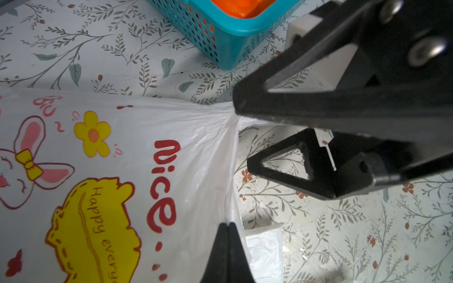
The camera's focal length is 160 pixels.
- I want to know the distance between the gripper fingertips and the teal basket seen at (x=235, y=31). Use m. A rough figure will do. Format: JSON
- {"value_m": 0.14}
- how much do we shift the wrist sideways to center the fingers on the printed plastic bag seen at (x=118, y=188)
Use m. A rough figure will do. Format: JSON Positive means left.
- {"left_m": 0.12}
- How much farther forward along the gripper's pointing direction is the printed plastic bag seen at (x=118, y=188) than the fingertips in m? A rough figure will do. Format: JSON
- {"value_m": 0.07}
